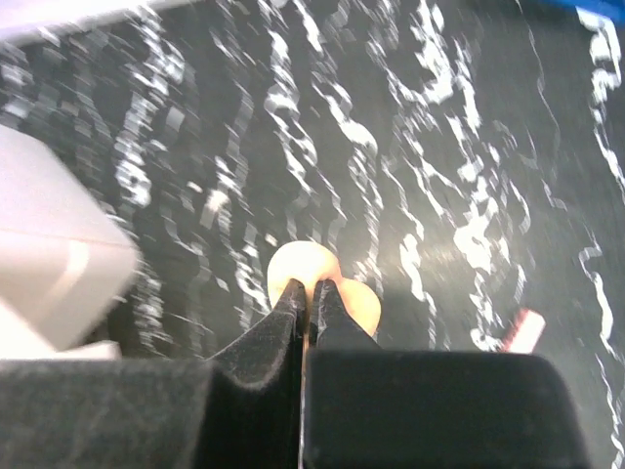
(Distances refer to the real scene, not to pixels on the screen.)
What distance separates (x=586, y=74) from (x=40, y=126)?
0.519 meters

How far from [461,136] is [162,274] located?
0.296 metres

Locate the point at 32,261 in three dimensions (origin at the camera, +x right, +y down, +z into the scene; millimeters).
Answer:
(-187, 18, 290)

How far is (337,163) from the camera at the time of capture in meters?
0.378

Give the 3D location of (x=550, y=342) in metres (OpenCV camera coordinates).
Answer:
(0.190, 0.086, 0.325)

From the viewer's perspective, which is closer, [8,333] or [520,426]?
[520,426]

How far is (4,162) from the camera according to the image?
1.152 feet

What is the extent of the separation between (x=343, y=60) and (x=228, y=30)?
0.392ft

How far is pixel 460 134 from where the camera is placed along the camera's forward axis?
35.9 cm

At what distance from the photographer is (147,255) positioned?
40.3 cm

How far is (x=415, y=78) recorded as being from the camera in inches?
14.68

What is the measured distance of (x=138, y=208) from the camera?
411mm

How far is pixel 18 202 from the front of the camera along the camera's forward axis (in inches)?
12.39

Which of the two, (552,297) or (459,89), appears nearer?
(552,297)

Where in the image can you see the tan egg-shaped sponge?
(305,262)

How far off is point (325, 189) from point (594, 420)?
284mm

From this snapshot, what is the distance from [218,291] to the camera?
15.18 inches

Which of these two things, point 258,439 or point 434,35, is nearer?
point 258,439
